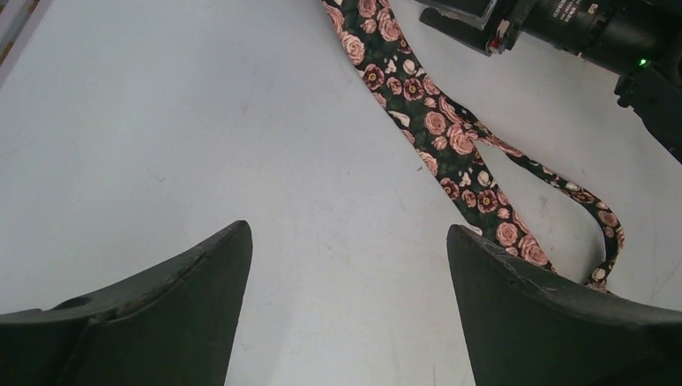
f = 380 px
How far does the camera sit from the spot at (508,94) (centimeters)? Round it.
42 cm

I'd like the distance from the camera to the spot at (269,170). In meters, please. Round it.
0.34 m

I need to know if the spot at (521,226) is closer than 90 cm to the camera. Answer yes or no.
yes

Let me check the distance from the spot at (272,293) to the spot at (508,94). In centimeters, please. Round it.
33 cm

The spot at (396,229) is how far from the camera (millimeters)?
362 mm

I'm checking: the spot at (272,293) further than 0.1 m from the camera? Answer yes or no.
yes

